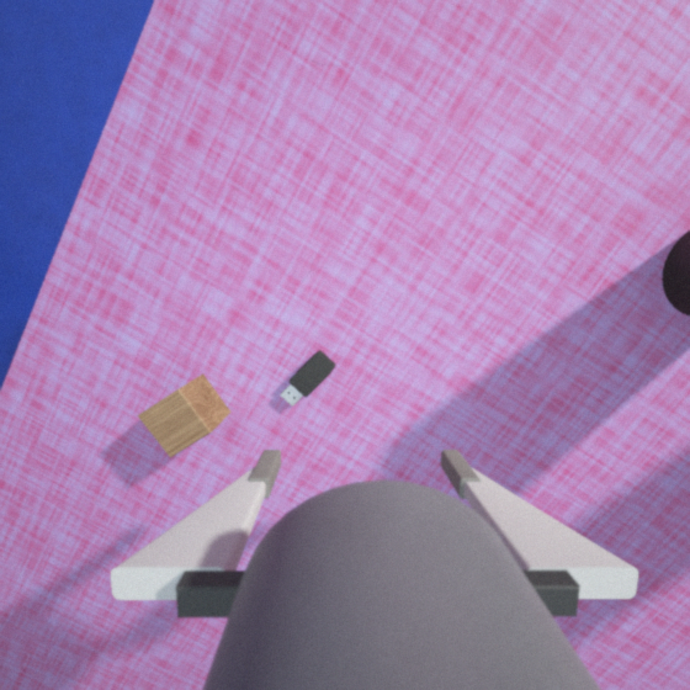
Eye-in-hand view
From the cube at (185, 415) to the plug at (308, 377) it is 3.2 in.
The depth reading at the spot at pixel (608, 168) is 7.9 in.
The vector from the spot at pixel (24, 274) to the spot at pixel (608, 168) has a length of 54.5 in.
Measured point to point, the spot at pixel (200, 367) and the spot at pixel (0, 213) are 48.2 in apart.
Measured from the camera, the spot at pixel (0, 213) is 37.8 in away.
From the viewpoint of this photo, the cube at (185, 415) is 8.1 in away.
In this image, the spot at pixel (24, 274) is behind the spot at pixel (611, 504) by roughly 29.5 in.
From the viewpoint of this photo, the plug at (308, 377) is 8.8 in away.
